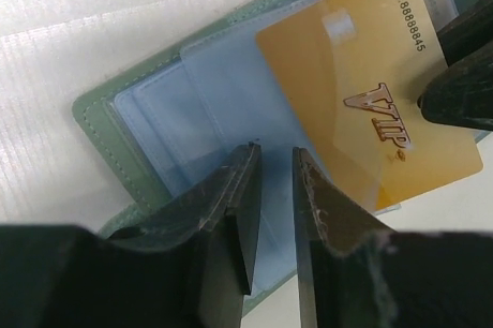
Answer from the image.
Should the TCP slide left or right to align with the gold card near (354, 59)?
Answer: right
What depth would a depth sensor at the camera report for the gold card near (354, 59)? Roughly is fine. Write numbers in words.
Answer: fourteen centimetres
